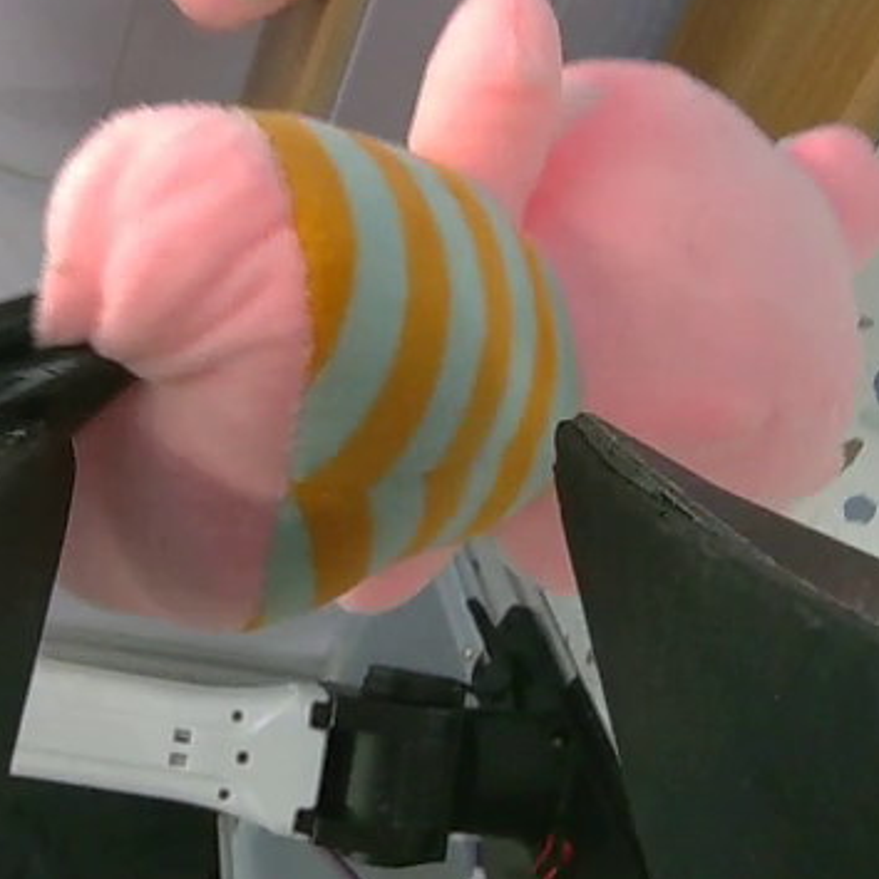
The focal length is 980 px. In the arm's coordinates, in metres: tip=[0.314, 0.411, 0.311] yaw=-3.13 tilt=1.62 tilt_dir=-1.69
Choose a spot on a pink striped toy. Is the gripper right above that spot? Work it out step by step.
Pink striped toy: at (348, 373)
Spot straight below the gripper: (308, 430)
Offset right in the picture ≈ 0.010 m
Offset up in the picture ≈ 0.003 m
Picture right, in the arm's axes = (cos(yaw), sin(yaw)) = (cos(-3.13), sin(-3.13)) = (-1.000, -0.012)
Picture up, in the arm's axes = (-sin(yaw), cos(yaw)) = (0.012, -1.000)
Move = offset right × picture right + offset up × picture up = 0.010 × (-1.000, -0.012) + 0.003 × (0.012, -1.000) = (-0.010, -0.003) m
Target = tip + move = (0.314, 0.411) + (-0.010, -0.003) = (0.304, 0.408) m
Distance to move = √((-0.010)² + (-0.003)²) = 0.010 m
Lined up (within 0.02 m)? 0.010 < 0.02, so yes
